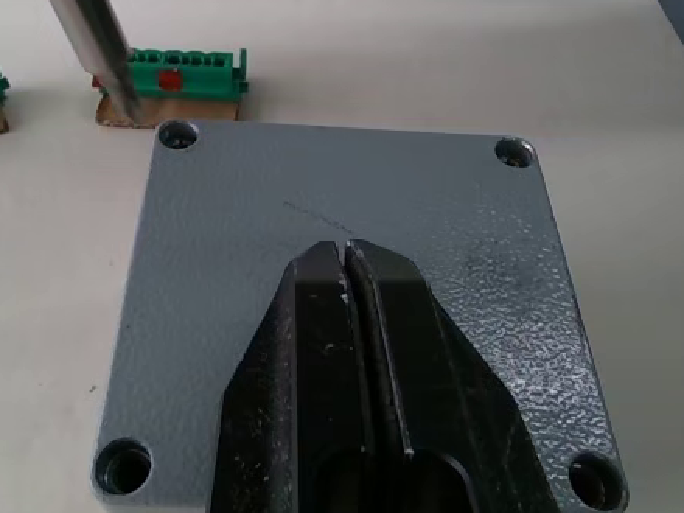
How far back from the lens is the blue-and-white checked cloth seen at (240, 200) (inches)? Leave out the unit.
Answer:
not in this picture
Point to a green terminal block, then give the depth in inches.
Answer:
(184, 76), 7.4 inches
Guess how far the spot at (202, 195) is from the lens. Use inches. Leave out the unit.
Answer:
4.4
Camera-to-spot at (229, 168) range (inches)? Leave out the unit.
Answer:
4.5
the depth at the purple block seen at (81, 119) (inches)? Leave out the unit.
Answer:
not in frame
